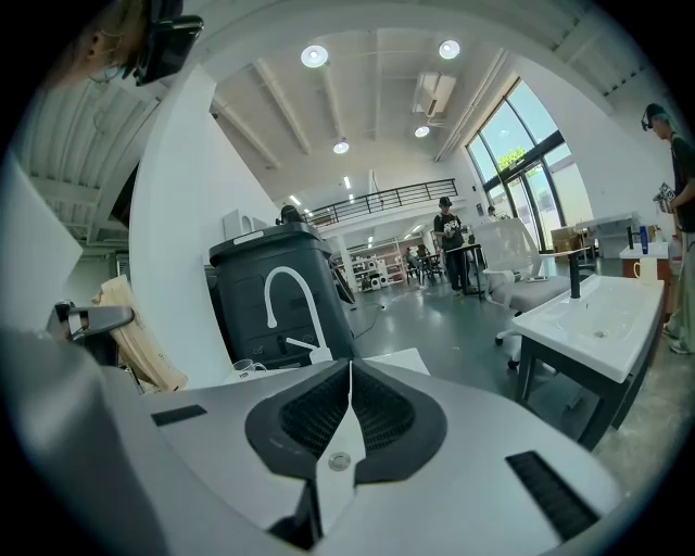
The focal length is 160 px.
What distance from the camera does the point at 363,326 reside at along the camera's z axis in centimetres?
228.7

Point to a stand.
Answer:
(588, 428)

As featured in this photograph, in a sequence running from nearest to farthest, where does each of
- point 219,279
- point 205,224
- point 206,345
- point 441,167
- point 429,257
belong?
point 206,345
point 219,279
point 205,224
point 429,257
point 441,167

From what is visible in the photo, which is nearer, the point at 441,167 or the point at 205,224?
the point at 205,224

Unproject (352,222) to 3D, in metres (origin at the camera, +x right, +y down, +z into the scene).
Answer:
(0.017, -1.871, 5.321)

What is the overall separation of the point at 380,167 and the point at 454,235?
4.268 meters

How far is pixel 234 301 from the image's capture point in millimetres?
620

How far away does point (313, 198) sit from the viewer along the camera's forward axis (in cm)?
542.8

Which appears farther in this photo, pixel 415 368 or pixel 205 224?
pixel 205 224

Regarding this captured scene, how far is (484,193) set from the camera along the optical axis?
4099mm

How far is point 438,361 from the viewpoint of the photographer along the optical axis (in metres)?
1.075

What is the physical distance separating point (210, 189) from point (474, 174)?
6.624 meters

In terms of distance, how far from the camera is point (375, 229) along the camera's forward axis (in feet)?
17.877

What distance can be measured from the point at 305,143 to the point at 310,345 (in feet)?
20.913

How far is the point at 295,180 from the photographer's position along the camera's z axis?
202.67 inches

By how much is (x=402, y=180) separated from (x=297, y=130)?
385.6 cm

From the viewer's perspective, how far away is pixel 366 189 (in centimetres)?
536.5

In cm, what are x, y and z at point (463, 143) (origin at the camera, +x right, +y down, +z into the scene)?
(365.7, -441.6, 386.6)

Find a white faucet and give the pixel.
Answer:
(315,307)
